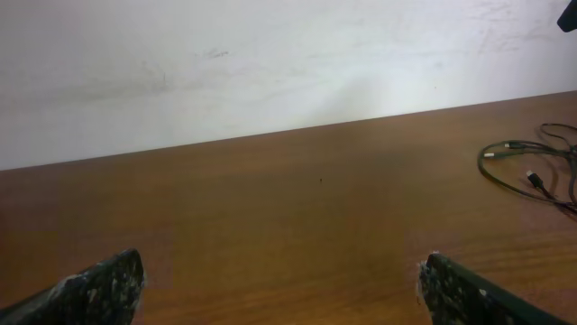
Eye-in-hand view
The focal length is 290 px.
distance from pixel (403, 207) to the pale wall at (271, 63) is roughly 359 millimetres
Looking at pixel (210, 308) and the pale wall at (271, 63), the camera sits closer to pixel (210, 308).
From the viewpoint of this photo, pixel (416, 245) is 325 millimetres away.
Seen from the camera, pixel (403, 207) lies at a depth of 381 millimetres.
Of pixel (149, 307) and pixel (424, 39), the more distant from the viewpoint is pixel (424, 39).
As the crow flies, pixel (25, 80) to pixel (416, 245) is 680 millimetres.
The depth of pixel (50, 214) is 437 millimetres.
